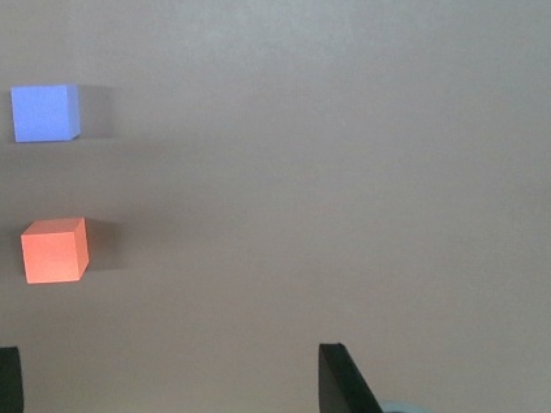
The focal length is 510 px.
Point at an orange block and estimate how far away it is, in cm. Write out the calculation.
Position in the image: (54, 245)
Edge pixels: (23, 253), (86, 248)
Size in pixels = √((86 − 23)² + (253 − 248)²) = 63 px
Real size ≈ 7.1 cm
Distance = focal length × real size ÷ size in pixels = 510 × 7.1 ÷ 63 = 57.5 cm
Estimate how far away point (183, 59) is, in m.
0.599
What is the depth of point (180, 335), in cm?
67.3
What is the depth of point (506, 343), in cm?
68.5
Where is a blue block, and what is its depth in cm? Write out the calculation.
Position in the image: (46, 110)
Edge pixels: (44, 87), (46, 141)
Size in pixels = √((46 − 44)² + (141 − 87)²) = 54 px
Real size ≈ 5.9 cm
Distance = focal length × real size ÷ size in pixels = 510 × 5.9 ÷ 54 = 55.7 cm
